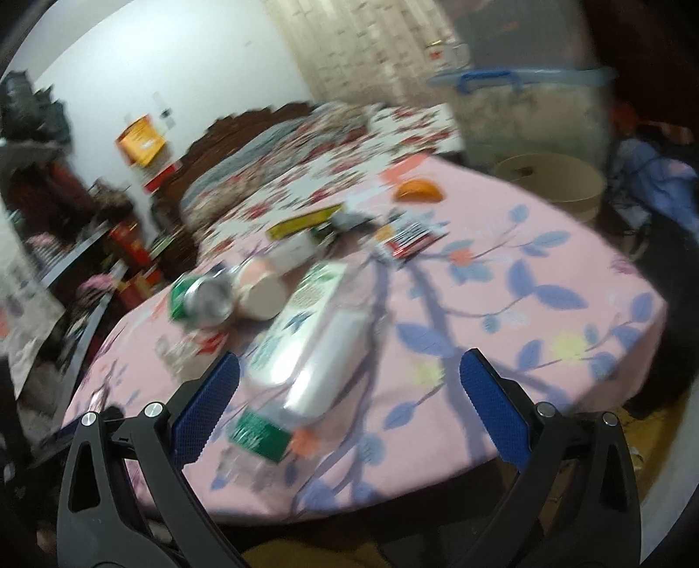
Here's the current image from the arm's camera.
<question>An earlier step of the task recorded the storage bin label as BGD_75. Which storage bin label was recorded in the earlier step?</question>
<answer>The recorded storage bin label was BGD_75.</answer>
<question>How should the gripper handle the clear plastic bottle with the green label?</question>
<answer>It should grasp the bottle gently around its body, as thin plastic may be crushed by excessive force.</answer>
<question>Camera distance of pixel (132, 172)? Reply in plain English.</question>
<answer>About 1687 mm.</answer>
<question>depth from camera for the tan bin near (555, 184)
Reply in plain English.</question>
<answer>Somewhere near 403 mm.</answer>
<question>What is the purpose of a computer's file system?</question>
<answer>A file system organizes how data is stored on and retrieved from a storage device.</answer>
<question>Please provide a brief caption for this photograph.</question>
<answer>A gripper with blue-padded fingers reaches over a pink, leaf-patterned surface strewn with assorted items in a bedroom.</answer>
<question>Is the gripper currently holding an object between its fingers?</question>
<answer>No, it is not.</answer>
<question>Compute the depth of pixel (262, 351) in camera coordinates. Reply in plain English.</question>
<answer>192 mm, roughly.</answer>
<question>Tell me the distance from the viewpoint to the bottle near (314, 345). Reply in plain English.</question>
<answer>I'd estimate 192 mm.</answer>
